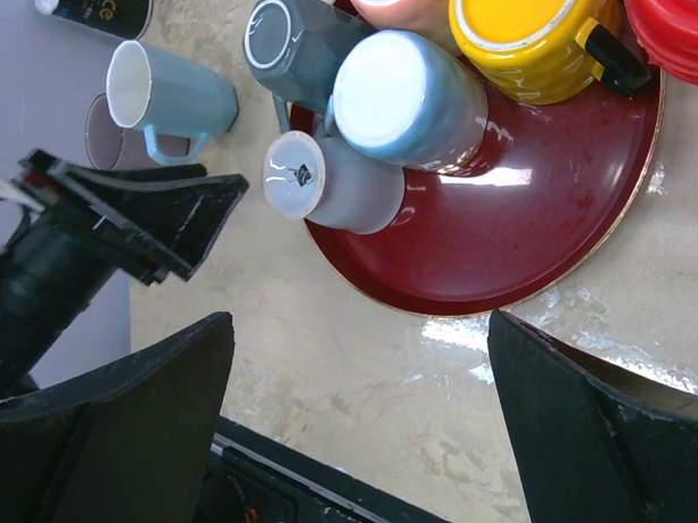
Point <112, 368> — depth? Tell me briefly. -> Approximately 0.095 m.
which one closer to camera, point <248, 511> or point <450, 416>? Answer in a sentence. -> Point <450, 416> is closest.
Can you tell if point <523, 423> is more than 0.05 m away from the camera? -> Yes.
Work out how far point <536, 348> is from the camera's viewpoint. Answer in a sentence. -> I'd estimate 0.105 m.
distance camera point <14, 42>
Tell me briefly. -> Approximately 0.568 m.
